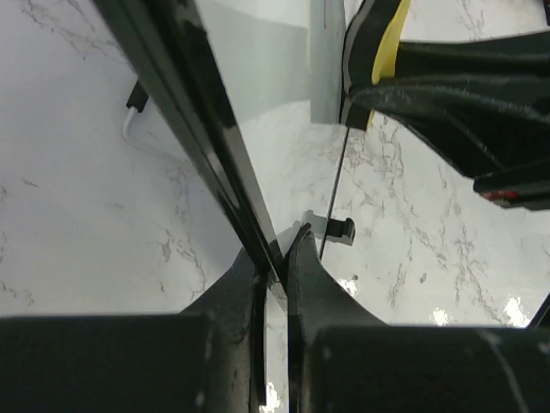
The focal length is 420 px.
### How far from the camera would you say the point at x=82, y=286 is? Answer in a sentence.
The camera is separated from the point at x=82, y=286 by 228 mm.

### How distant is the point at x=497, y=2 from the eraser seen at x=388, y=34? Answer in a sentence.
Measured in 3D, the distance from the eraser seen at x=388, y=34 to the point at x=497, y=2 is 513 mm.

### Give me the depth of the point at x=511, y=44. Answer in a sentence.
The estimated depth of the point at x=511, y=44 from the camera is 167 mm.

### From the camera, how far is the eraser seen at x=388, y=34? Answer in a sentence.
The eraser seen at x=388, y=34 appears at a camera distance of 161 mm.

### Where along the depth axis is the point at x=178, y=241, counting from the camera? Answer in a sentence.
From the viewpoint of this photo, the point at x=178, y=241 is 261 mm away.

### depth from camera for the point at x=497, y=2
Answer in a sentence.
The photo places the point at x=497, y=2 at a depth of 549 mm.

